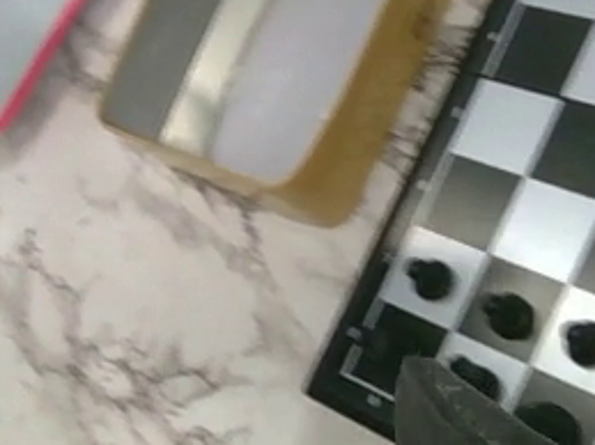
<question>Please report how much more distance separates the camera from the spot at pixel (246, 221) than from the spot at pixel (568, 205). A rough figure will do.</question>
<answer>8 cm.</answer>
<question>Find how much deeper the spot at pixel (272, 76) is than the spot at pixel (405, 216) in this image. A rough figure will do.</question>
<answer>7 cm.</answer>
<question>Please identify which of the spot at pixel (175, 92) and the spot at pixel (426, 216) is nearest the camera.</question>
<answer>The spot at pixel (426, 216).</answer>
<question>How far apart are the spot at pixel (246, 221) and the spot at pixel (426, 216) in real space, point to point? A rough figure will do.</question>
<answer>9 cm.</answer>
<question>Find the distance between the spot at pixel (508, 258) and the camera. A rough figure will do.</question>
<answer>37 cm.</answer>
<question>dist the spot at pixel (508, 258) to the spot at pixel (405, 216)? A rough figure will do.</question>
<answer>5 cm.</answer>
